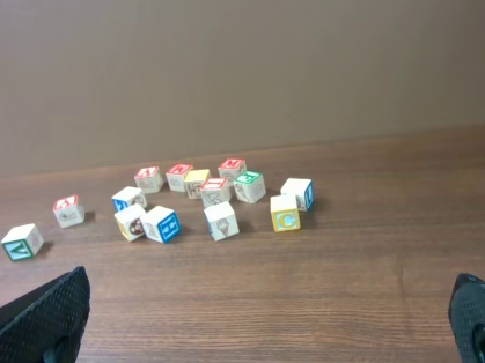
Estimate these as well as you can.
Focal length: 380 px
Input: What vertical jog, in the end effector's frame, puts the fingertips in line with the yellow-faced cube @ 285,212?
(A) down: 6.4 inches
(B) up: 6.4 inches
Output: A
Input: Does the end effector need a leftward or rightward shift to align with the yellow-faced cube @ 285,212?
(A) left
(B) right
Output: B
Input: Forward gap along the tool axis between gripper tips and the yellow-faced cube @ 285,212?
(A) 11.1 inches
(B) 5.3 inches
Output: A
